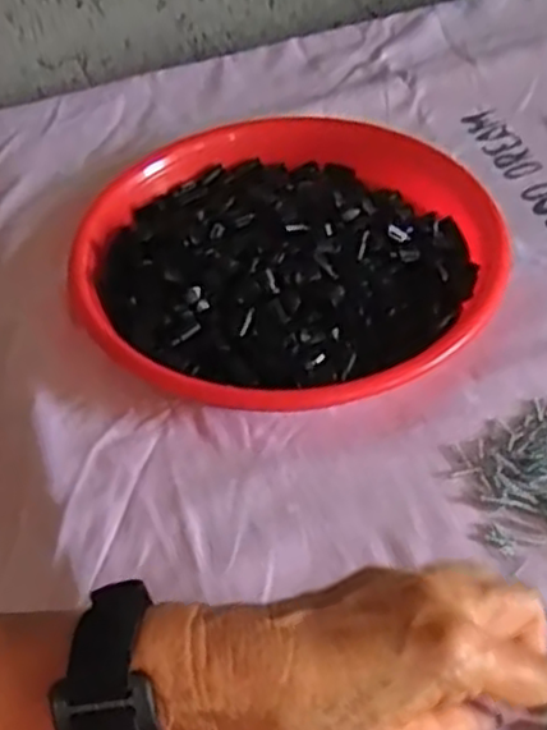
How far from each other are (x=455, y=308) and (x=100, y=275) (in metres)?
0.209

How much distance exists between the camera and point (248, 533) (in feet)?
1.378

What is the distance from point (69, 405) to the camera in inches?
19.02

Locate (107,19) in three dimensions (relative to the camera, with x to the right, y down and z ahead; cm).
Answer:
(-16.1, -32.3, 88.2)

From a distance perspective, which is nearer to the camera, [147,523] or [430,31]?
[147,523]

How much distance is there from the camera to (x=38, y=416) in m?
0.482

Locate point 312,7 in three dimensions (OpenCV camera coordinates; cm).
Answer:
(3.8, -35.7, 95.3)

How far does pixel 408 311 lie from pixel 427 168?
130 mm

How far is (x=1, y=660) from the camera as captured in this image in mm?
275

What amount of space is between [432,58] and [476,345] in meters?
0.304

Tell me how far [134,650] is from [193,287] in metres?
0.257

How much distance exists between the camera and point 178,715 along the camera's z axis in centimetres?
26.7

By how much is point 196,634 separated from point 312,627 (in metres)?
0.040

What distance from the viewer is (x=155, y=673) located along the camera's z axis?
10.52 inches

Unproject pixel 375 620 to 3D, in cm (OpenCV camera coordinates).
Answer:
(3.5, 8.9, 28.6)

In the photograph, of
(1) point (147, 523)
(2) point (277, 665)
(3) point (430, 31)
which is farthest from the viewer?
(3) point (430, 31)

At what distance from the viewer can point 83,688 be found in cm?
26.8

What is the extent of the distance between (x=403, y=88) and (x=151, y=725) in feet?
1.751

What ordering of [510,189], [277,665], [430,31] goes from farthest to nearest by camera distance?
[430,31]
[510,189]
[277,665]

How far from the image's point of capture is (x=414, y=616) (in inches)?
11.27

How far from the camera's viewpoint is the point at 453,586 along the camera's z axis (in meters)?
0.308

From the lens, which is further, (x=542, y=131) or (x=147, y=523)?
(x=542, y=131)

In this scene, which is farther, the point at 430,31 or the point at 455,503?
the point at 430,31
